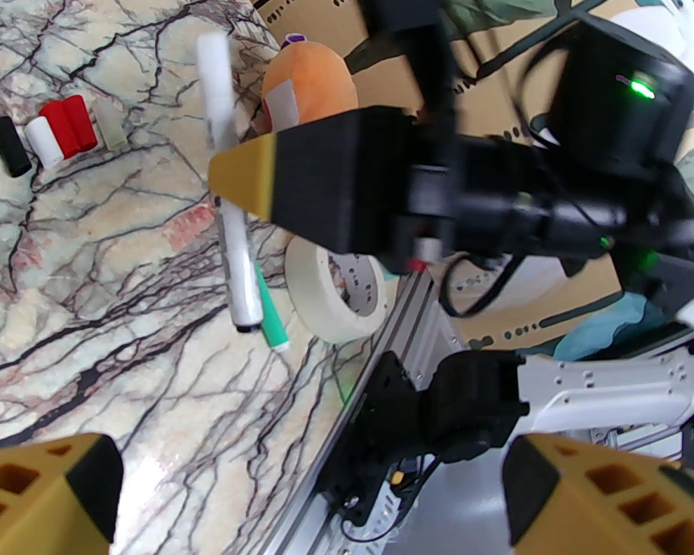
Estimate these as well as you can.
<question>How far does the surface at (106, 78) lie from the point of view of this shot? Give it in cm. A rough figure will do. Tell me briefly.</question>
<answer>The surface at (106, 78) sits 30 centimetres from the camera.</answer>
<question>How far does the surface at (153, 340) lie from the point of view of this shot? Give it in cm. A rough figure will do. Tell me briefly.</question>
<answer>The surface at (153, 340) sits 28 centimetres from the camera.</answer>
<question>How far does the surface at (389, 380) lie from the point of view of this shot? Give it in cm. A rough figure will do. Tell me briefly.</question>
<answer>The surface at (389, 380) sits 48 centimetres from the camera.</answer>
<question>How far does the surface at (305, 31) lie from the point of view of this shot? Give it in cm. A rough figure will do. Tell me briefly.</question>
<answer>The surface at (305, 31) sits 58 centimetres from the camera.</answer>
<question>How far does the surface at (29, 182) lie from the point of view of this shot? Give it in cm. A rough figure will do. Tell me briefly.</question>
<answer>The surface at (29, 182) sits 23 centimetres from the camera.</answer>
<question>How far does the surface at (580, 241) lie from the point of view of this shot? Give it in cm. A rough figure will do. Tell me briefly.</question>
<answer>The surface at (580, 241) sits 21 centimetres from the camera.</answer>
